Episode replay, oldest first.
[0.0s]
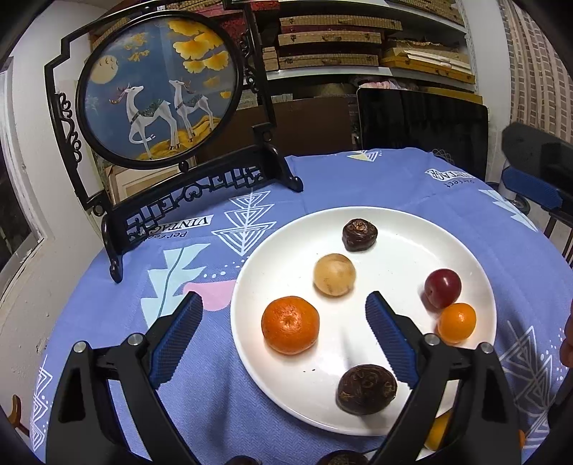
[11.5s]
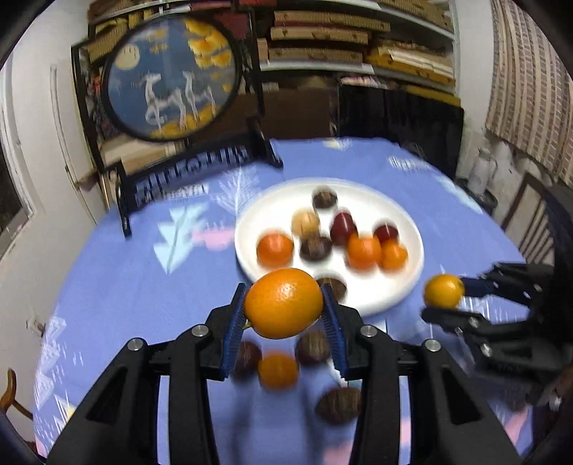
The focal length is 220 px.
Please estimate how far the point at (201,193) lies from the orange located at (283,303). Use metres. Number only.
0.406
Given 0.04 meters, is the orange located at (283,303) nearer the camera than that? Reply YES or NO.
NO.
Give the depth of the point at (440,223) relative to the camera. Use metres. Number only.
0.327
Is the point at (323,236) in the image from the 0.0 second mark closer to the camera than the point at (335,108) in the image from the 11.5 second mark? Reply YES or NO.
YES.
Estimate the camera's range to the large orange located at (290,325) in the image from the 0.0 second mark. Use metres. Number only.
0.149
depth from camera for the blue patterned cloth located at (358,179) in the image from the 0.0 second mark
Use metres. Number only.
0.425
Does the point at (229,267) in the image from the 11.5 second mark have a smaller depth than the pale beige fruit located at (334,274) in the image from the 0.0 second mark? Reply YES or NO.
NO.
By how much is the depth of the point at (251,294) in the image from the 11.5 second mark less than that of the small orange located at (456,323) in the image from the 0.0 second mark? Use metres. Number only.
0.023
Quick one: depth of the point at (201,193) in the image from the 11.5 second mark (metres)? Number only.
0.443
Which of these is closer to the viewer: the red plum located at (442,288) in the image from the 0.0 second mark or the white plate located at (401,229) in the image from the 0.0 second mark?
red plum
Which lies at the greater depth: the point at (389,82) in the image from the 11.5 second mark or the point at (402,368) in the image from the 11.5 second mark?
point at (389,82) in the image from the 11.5 second mark
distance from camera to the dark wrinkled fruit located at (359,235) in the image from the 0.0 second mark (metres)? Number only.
0.247
